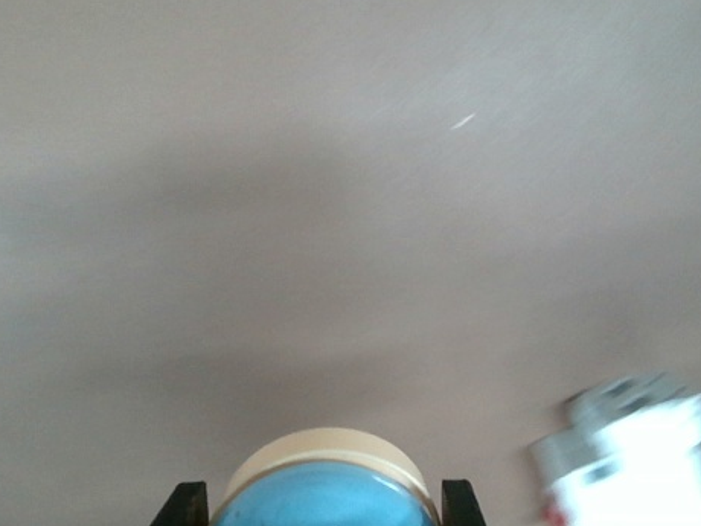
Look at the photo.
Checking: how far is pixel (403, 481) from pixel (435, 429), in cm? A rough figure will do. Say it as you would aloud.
fifteen centimetres

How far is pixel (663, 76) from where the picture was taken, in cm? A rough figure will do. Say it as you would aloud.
twenty-six centimetres

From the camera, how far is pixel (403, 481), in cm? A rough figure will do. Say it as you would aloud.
fourteen centimetres

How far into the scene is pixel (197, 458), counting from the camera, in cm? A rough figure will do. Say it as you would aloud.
twenty-nine centimetres

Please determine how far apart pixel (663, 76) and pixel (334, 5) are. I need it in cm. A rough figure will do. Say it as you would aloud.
fifteen centimetres

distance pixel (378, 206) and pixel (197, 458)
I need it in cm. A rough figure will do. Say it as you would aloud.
fifteen centimetres

